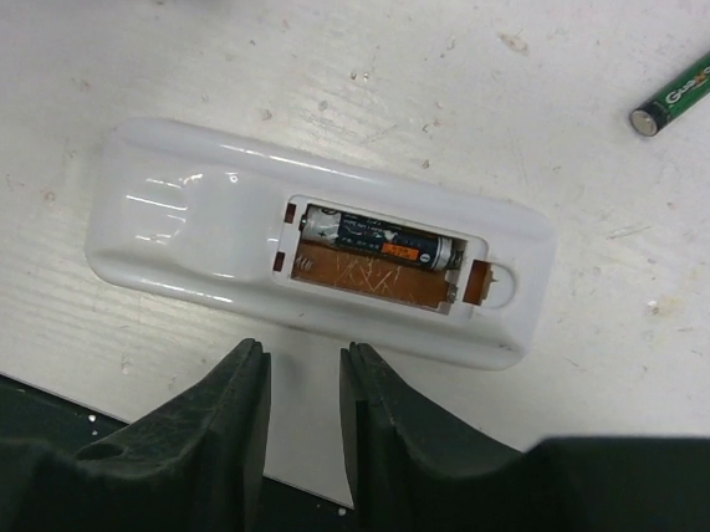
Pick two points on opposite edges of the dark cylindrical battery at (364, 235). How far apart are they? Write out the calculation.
Real size ≈ 4.5 cm
Opposite edges: (304, 221), (460, 258)
Size in pixels = √((460 - 304)² + (258 - 221)²) = 160 px
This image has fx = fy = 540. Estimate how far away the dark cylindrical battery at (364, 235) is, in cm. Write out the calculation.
Depth = focal length × real size / size in pixels = 540 × 4.5 / 160 = 15.2 cm
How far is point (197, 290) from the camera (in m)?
0.153
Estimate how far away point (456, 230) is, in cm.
14.9
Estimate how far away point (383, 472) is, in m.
0.084
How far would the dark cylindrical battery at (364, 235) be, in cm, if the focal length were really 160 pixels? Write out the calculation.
Depth = focal length × real size / size in pixels = 160 × 4.5 / 160 = 4.5 cm
